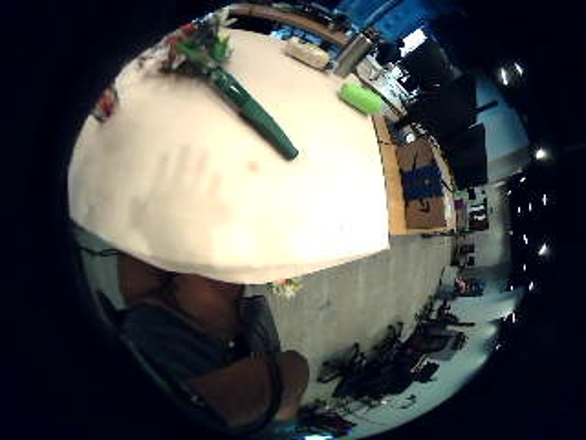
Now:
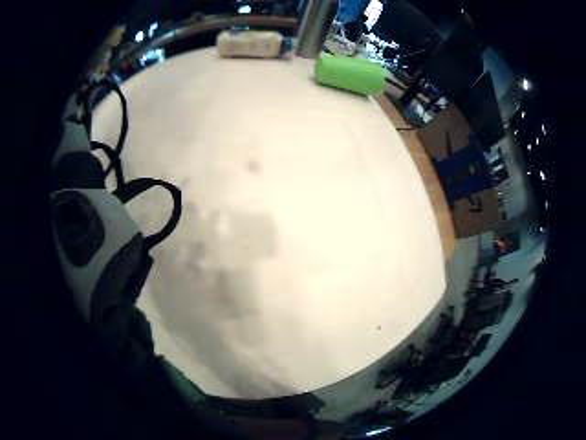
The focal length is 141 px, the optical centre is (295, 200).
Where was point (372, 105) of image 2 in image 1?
[368, 121]
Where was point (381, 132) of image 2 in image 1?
[364, 135]
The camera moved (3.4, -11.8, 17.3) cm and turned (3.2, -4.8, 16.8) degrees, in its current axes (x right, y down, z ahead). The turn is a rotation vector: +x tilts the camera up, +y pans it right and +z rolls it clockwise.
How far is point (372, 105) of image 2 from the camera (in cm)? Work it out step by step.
Match in image 1: (368, 121)
Lens distortion: too large to triangulate
Depth: about 22.0 cm
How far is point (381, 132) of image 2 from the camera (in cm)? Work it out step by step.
Match in image 1: (364, 135)
Lens distortion: too large to triangulate
Depth: about 19.1 cm
